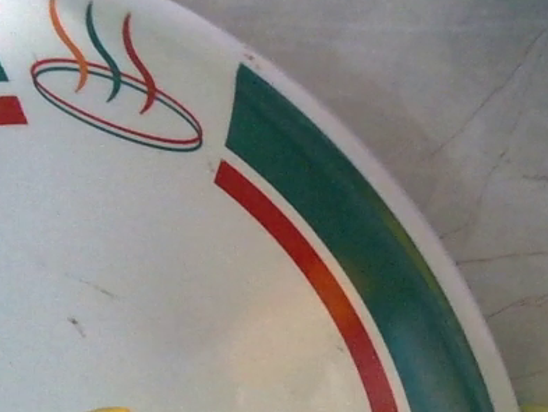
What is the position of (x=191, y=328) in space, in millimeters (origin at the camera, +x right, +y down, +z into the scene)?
(-14, 22, 97)

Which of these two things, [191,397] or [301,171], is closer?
[301,171]

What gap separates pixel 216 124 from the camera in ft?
0.26

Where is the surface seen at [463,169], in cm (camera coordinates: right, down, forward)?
(2.9, -0.6, 8.2)

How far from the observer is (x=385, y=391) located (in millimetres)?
81

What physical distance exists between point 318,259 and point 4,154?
0.06 m

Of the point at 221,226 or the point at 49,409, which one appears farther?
the point at 49,409

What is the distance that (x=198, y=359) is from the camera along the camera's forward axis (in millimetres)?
99

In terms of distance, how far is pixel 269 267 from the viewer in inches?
3.40

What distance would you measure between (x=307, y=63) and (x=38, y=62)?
0.138ft

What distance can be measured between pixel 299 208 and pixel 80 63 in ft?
0.13

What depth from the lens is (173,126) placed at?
0.08 meters

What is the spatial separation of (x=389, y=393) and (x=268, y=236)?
3.0 centimetres

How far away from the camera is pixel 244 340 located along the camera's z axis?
0.09m

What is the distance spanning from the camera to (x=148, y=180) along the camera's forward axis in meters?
0.09

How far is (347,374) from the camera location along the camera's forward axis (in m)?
0.09
